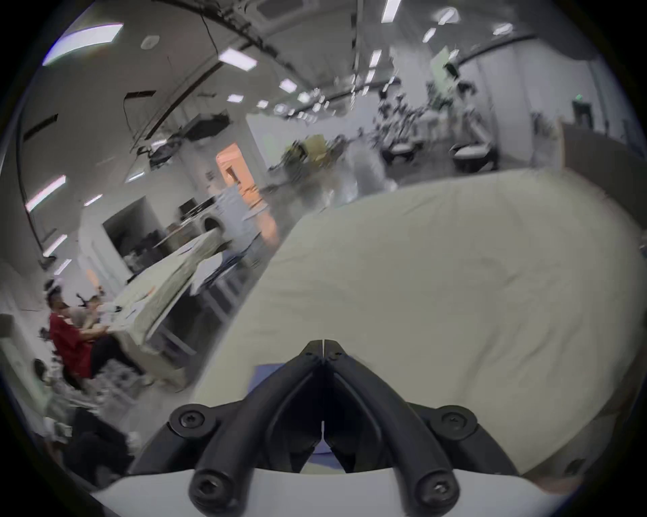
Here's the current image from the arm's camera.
depth gap pixel <325, 248> vs pixel <433, 375> (inches): 20
pixel <344, 226> distance from viewpoint (inches): 34
nearer of pixel <301, 239> and pixel <448, 206>: pixel <448, 206>
